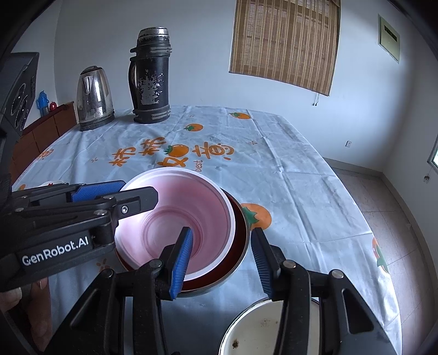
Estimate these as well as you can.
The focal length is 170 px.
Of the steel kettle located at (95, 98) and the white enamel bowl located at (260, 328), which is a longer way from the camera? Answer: The steel kettle.
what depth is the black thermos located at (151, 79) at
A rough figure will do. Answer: 16 in.
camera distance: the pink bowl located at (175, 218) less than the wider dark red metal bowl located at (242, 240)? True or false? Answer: False.
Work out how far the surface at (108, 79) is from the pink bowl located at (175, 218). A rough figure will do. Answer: 85 in.
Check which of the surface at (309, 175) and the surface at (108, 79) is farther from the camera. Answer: The surface at (108, 79).
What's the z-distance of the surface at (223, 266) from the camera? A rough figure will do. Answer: 5 in.
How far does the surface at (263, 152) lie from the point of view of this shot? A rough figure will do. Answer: 15 in.
